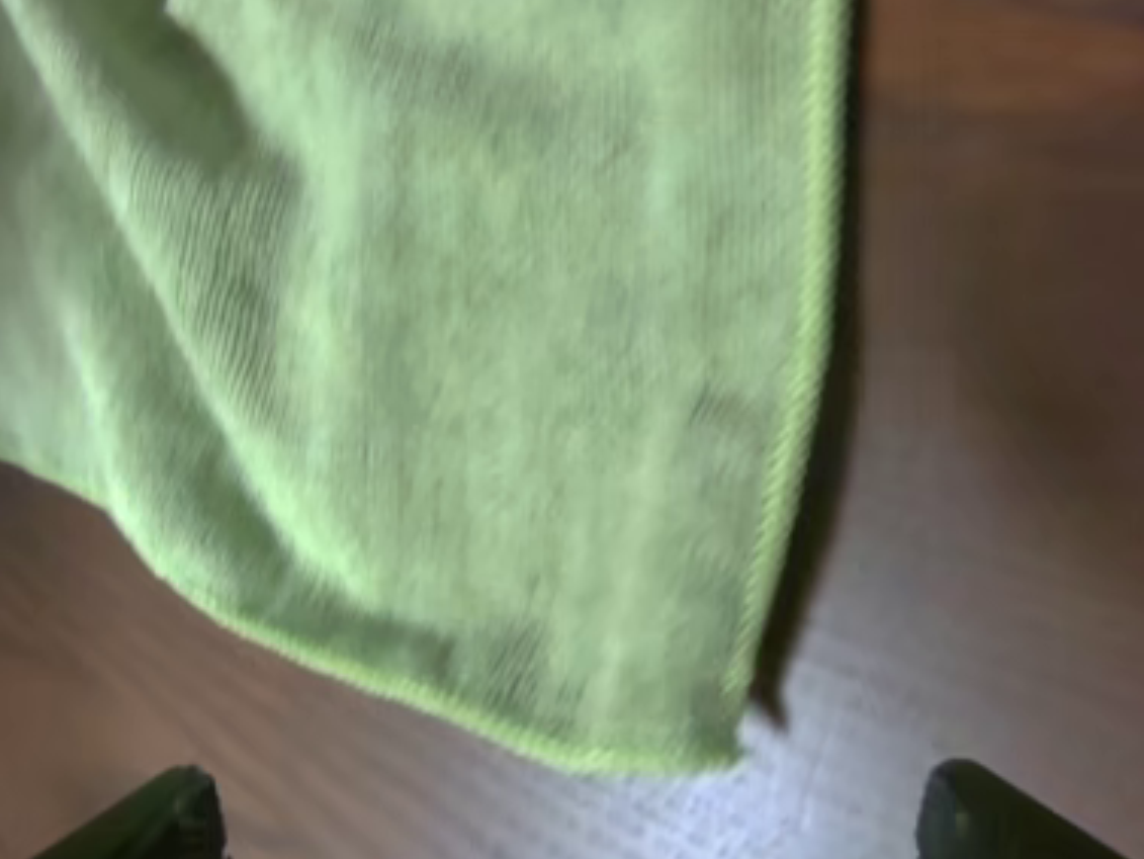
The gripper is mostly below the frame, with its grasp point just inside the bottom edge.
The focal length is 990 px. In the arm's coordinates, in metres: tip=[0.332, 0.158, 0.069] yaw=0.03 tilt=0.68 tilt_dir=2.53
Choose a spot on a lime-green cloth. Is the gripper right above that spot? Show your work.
Lime-green cloth: at (396, 186)
Spot straight below the gripper: (828, 676)
Gap right in the image ≈ -0.094 m
Gap up in the image ≈ 0.093 m
Image right, in the arm's axes = (cos(yaw), sin(yaw)) = (cos(0.03), sin(0.03)) = (1.000, 0.030)
Image up, in the arm's axes = (-sin(yaw), cos(yaw)) = (-0.030, 1.000)
Move = gap right × image right + gap up × image up = -0.094 × (1.000, 0.030) + 0.093 × (-0.030, 1.000) = (-0.097, 0.090) m
New position = tip + move = (0.332, 0.158) + (-0.097, 0.090) = (0.235, 0.248) m
Length of the move = √((-0.097)² + 0.090²) = 0.132 m
Lined up (within 0.02 m)? 0.132 ≥ 0.02, so no
